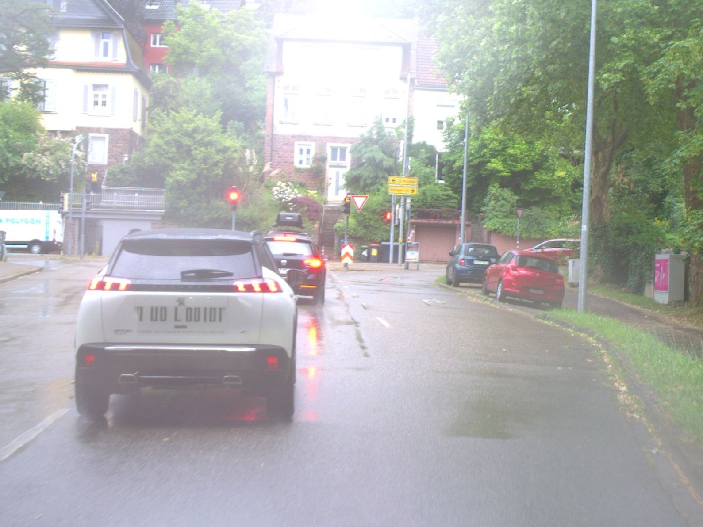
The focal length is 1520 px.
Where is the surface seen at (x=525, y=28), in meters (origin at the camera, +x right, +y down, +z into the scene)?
(4.07, -5.47, 35.46)

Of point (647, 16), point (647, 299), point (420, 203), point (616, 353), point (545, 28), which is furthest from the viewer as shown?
point (420, 203)

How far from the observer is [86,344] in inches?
453

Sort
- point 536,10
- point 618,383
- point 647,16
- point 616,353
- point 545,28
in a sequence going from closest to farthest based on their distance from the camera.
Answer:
1. point 618,383
2. point 616,353
3. point 647,16
4. point 545,28
5. point 536,10

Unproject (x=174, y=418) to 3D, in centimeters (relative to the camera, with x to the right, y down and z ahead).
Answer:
(-135, 118, 1161)

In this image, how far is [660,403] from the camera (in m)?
13.6

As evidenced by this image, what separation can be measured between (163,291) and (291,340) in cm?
104

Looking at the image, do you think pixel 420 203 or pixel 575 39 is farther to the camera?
pixel 420 203

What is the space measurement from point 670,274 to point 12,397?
39776 mm

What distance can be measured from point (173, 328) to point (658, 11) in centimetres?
2510

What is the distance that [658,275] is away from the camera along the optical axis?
53782 mm

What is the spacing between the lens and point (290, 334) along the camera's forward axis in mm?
11575

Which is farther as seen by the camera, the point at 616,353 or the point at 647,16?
the point at 647,16

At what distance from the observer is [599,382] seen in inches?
653

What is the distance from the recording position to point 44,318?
1128cm

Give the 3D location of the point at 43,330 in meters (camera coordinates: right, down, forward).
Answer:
(-2.28, 0.49, 11.27)

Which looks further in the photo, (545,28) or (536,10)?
(536,10)

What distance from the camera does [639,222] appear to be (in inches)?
2228

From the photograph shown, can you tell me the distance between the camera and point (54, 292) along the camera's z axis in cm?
1137

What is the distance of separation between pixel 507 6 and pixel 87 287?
3023cm

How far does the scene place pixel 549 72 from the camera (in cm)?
3558

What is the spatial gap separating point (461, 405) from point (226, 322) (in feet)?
10.4

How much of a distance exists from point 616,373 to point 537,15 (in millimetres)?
22887
